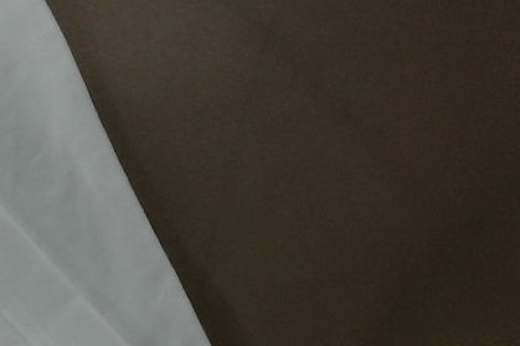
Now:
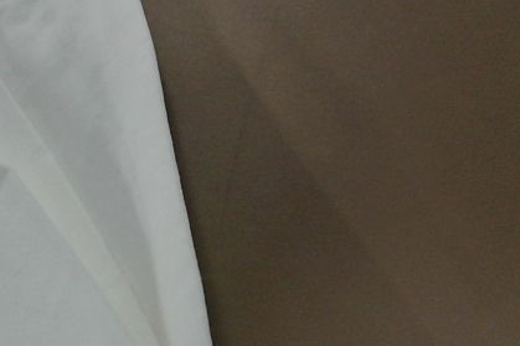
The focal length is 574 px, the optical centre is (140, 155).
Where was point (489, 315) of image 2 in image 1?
out of view
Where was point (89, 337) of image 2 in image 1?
out of view
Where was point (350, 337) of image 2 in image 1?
out of view
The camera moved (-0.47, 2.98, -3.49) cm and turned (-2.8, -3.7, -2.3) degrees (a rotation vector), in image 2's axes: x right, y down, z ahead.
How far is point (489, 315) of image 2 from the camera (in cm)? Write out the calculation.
Same point in image 1: out of view, so can't triangulate
Depth by eye ≈ 18.7 cm
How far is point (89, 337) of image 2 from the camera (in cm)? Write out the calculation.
Same point in image 1: out of view, so can't triangulate
Depth by eye ≈ 18.5 cm
